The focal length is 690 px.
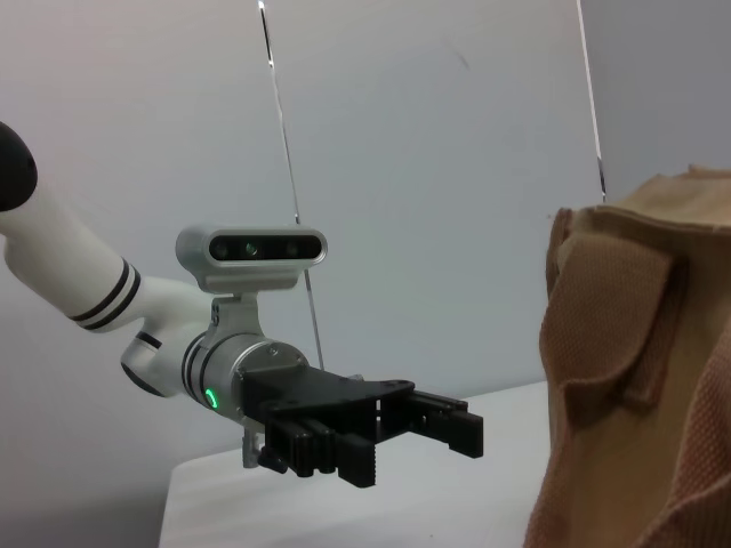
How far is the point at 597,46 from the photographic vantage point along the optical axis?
0.905m

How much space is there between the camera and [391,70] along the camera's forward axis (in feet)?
2.872

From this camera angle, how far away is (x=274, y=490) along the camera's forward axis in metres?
0.712

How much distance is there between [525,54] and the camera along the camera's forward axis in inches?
35.63

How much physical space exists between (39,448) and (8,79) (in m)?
0.425

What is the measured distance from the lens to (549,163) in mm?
916

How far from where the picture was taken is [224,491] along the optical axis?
28.89 inches

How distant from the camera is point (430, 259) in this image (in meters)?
0.892

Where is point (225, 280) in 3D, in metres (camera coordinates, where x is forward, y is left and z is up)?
(0.464, 0.099, -0.003)

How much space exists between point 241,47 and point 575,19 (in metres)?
0.434

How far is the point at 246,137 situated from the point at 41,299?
30.3 centimetres

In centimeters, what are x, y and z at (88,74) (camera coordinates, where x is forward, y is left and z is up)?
(81.2, 33.1, 23.4)

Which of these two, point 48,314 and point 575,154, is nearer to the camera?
point 48,314

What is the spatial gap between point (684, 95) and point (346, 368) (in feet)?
1.670

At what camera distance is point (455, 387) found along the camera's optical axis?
2.954 feet

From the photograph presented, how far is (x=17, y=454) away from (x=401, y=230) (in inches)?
20.67

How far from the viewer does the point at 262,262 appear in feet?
1.516

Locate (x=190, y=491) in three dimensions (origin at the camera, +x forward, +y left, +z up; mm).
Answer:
(748, 197, -232)

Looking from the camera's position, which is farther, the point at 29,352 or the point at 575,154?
the point at 575,154

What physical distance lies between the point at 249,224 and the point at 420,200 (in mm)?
219
